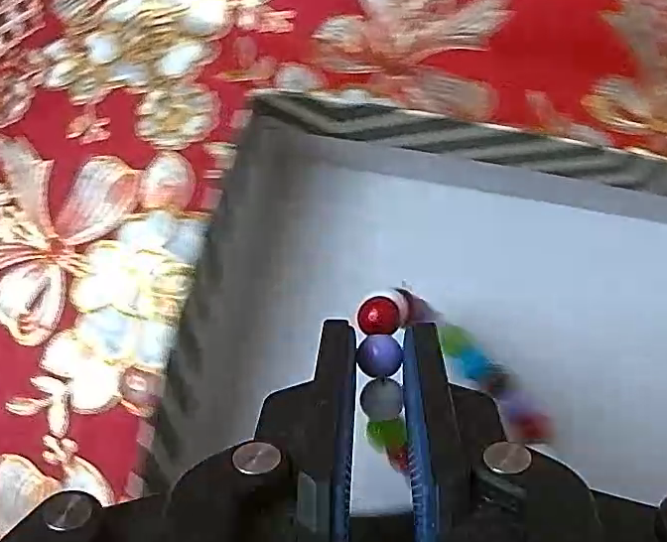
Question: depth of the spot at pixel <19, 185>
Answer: 19.3 cm

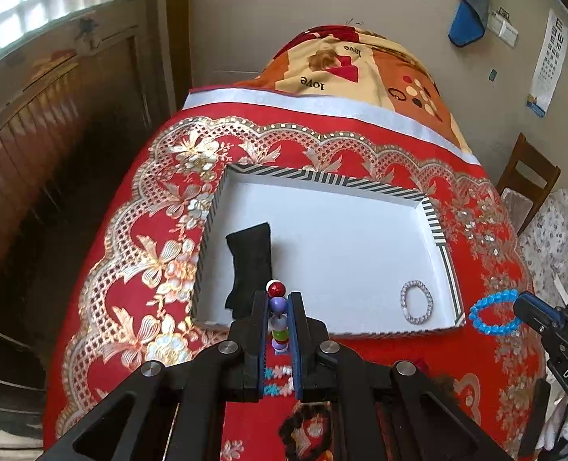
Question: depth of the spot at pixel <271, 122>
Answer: 42.4 cm

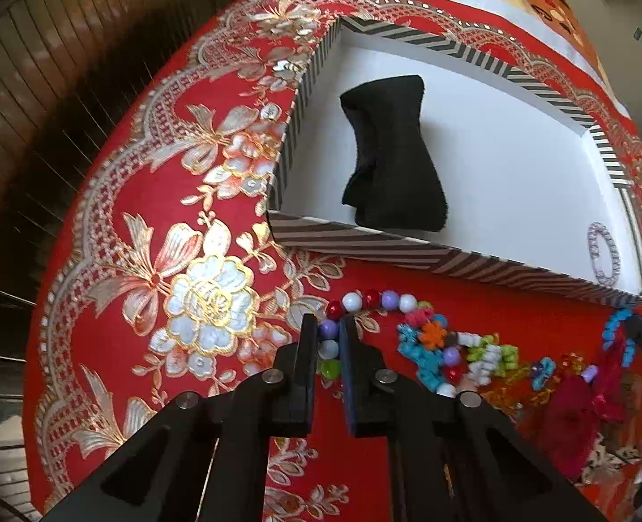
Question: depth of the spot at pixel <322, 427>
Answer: 11.5 cm

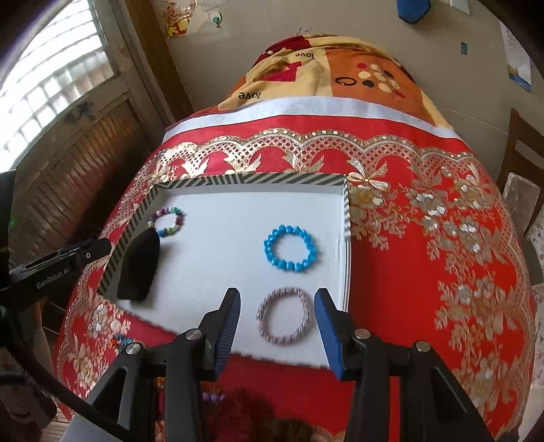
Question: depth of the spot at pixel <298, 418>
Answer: 14.4 cm

